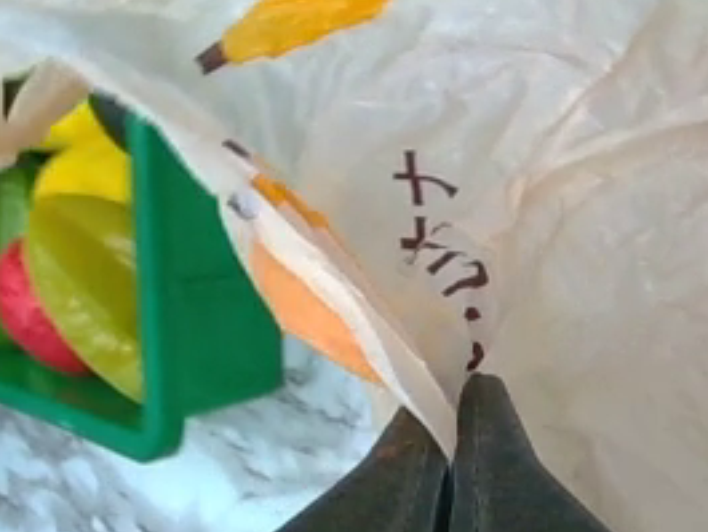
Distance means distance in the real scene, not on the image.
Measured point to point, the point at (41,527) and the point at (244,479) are 22.6 centimeters apart.
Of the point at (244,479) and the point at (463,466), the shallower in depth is the point at (463,466).
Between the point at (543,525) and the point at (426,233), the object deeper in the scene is the point at (426,233).
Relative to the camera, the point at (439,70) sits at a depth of 19.7 centimeters.
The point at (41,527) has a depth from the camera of 62.6 centimeters.
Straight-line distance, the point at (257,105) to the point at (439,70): 3.5 centimeters.
